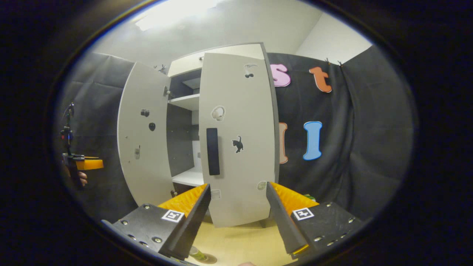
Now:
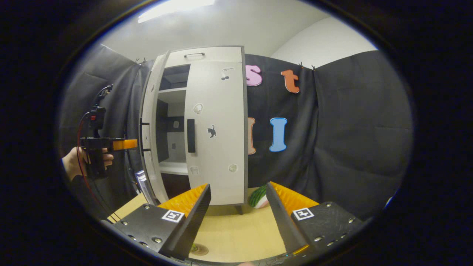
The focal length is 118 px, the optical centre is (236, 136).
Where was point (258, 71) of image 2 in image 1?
[284, 70]
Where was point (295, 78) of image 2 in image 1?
[325, 76]
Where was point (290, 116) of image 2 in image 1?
[325, 119]
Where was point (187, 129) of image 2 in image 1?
[207, 139]
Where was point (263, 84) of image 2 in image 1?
[292, 84]
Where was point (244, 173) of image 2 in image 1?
hidden
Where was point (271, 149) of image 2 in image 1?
[304, 158]
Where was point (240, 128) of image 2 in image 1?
[270, 135]
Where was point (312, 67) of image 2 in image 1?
[339, 63]
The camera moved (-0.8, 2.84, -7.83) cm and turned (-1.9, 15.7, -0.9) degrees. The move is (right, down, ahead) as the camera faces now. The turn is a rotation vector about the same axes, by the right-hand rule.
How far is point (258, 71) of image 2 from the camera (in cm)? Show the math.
Match in image 1: (284, 70)
Lens distortion: too large to triangulate
Depth by eye ~ 81.6 cm
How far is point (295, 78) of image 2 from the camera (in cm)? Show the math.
Match in image 1: (325, 76)
Lens distortion: too large to triangulate
Depth by eye ~ 86.6 cm
